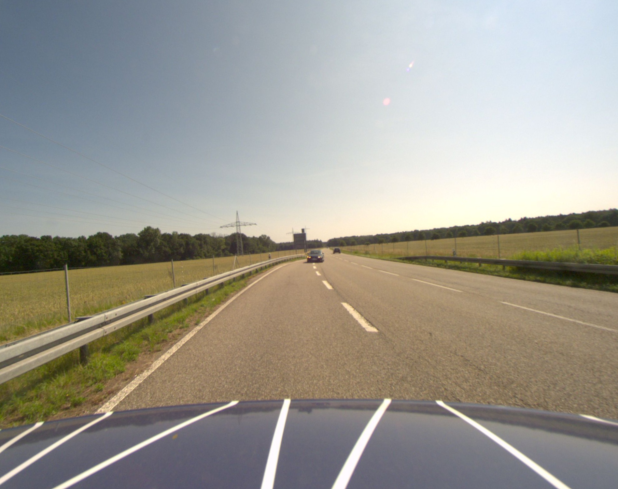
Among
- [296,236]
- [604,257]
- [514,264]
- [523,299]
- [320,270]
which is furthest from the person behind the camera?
[296,236]

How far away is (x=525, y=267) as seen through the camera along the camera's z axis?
14.2 meters

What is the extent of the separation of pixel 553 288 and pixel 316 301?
9.07 metres

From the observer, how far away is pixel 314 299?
966cm

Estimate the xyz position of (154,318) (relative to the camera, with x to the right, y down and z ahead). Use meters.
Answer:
(-2.97, 1.41, 5.43)

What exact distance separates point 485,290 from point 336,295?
220 inches

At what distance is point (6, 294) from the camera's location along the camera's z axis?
26.6 m

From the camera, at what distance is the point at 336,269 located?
21.8 m

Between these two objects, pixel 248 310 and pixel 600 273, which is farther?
pixel 600 273

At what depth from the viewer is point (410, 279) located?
590 inches

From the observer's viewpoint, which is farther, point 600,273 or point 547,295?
point 600,273

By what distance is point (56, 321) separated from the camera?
12.0m

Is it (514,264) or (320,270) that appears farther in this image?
(320,270)

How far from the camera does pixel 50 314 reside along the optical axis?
11852 millimetres

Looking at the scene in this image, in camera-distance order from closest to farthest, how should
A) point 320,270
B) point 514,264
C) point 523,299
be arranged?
1. point 523,299
2. point 514,264
3. point 320,270

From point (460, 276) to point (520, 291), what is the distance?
4.88 m

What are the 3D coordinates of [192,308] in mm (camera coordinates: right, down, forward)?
(-3360, 1853, 8282)

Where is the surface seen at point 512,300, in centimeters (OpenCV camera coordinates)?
(607, 168, 934)

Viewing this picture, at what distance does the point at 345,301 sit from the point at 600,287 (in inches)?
351

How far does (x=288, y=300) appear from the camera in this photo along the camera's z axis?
32.1ft

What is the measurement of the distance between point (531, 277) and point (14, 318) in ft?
70.9

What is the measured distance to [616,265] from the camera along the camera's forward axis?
10792 mm

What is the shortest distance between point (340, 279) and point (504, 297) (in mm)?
7305
